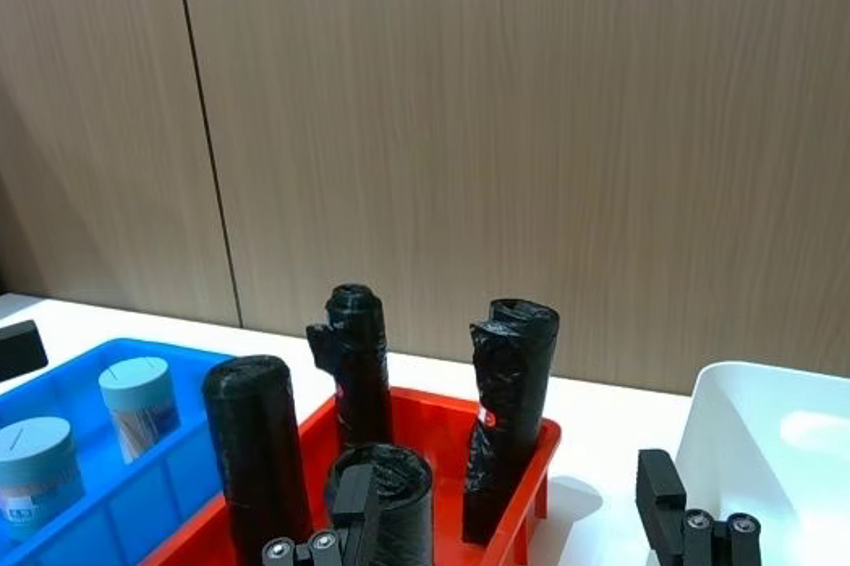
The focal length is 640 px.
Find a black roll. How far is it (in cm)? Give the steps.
Position in the image: (248, 401)
Opposite edges: (224, 493), (302, 481)
Apparent span = √((302 - 224)² + (493 - 481)²) = 79 px
Real span ≈ 4.1 cm
Distance from the camera = focal length · real span / apparent span = 640 · 4.1 / 79 = 33.2 cm
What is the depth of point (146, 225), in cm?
74.3
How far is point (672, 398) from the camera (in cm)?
61.2
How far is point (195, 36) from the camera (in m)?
0.639
